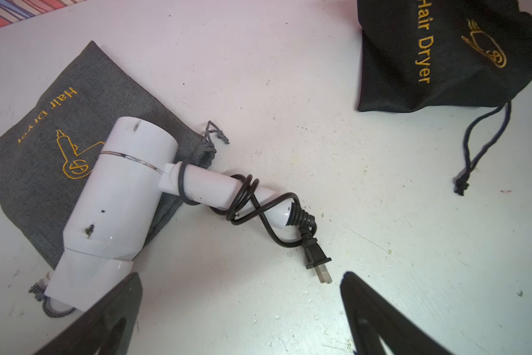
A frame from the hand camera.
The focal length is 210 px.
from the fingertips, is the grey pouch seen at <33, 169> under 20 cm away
no
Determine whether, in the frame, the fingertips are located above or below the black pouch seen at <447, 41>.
below
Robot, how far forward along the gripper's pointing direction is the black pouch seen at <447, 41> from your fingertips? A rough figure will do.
20 cm
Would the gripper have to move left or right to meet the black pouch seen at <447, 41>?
right
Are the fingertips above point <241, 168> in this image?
no
